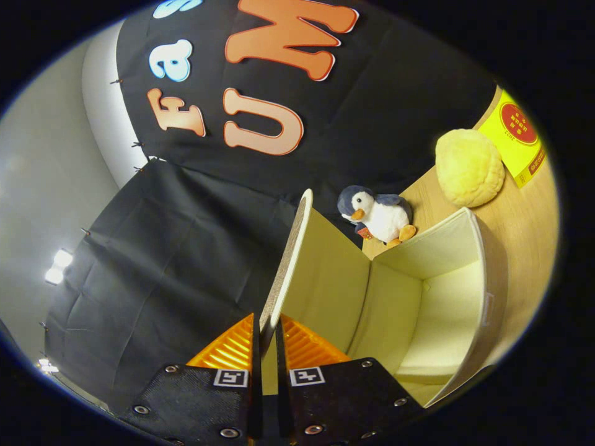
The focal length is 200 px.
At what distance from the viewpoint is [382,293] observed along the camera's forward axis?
0.259m

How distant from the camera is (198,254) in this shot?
79.8cm

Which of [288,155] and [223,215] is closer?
[288,155]

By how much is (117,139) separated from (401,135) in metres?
1.925

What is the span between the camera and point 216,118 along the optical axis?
2.111 ft

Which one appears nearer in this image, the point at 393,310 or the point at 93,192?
the point at 393,310

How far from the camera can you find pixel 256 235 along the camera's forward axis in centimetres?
91.2

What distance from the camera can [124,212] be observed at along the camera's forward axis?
79.8cm

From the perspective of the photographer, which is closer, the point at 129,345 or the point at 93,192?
the point at 129,345

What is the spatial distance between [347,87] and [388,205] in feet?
1.247

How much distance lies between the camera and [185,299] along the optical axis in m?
0.672

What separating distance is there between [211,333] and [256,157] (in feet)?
2.776

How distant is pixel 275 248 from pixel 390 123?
727 mm

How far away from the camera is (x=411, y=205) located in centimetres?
53.6

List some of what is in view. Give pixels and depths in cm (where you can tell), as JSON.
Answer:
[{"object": "box", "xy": [445, 297]}, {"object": "penguin", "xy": [377, 215], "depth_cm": 49.1}]

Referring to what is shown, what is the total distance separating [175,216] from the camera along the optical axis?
34.24 inches

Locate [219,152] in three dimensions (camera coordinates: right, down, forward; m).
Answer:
(-0.345, -0.382, 0.836)

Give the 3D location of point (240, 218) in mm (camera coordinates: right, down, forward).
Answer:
(-272, -23, 942)
